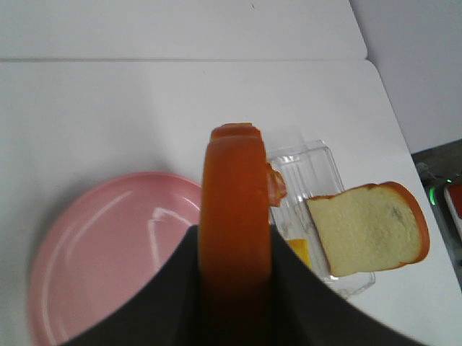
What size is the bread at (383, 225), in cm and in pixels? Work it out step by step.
Real size ≈ 13.1 cm
Edge pixels: (321, 240), (423, 216)
Size in pixels = √((423 − 321)² + (240 − 216)²) = 105 px
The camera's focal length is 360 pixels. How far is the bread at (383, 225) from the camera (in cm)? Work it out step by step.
Depth = focal length × real size / size in pixels = 360 × 13.1 / 105 = 44.9 cm
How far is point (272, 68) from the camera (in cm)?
54.6
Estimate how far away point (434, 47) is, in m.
0.63
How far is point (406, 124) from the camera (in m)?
0.69
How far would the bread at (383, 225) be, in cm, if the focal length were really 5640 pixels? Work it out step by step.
Depth = focal length × real size / size in pixels = 5640 × 13.1 / 105 = 703.7 cm
